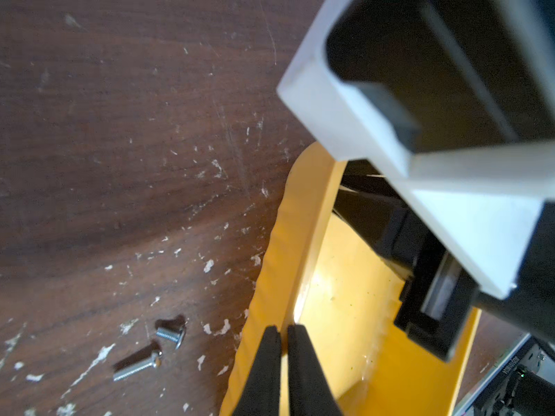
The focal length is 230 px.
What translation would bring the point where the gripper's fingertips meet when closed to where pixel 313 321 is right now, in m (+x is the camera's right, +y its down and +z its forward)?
(0.026, 0.033, 0.085)

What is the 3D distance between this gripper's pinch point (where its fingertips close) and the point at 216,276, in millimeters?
66

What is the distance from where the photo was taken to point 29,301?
0.111m

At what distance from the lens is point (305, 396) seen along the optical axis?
62 millimetres

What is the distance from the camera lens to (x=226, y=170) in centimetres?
14.2

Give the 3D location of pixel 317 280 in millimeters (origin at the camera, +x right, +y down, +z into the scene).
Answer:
(31, 52, 178)

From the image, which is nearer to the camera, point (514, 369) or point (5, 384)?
point (5, 384)

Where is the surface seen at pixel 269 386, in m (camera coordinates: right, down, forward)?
(-0.002, 0.046, 0.065)

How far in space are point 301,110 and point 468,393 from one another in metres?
0.466

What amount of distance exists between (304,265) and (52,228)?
0.391 ft

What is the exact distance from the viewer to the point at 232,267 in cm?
15.2

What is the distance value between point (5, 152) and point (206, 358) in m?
0.144

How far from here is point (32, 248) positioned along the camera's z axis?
0.109m

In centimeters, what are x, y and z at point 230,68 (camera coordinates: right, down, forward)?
(-2.8, -7.6, 13.5)

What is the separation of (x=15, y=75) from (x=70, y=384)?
141 millimetres

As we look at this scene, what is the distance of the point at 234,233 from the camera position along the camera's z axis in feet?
0.491

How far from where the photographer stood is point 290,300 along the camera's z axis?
0.318 feet

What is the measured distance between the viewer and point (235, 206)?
5.81 inches

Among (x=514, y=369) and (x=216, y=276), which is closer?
(x=216, y=276)

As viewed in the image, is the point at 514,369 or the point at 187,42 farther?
the point at 514,369

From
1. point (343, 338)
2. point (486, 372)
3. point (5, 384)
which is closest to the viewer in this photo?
point (5, 384)

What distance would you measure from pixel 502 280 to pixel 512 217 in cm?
1.6

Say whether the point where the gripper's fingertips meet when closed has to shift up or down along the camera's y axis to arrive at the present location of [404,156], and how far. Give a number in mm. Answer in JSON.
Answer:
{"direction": "up", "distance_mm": 59}

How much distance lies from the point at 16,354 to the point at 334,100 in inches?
6.77

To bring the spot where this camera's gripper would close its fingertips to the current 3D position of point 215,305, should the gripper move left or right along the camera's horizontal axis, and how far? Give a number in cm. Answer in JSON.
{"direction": "left", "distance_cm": 4.0}

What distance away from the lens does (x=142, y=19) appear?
11.5 cm

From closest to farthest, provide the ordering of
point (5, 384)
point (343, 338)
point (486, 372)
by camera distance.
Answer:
point (5, 384)
point (343, 338)
point (486, 372)
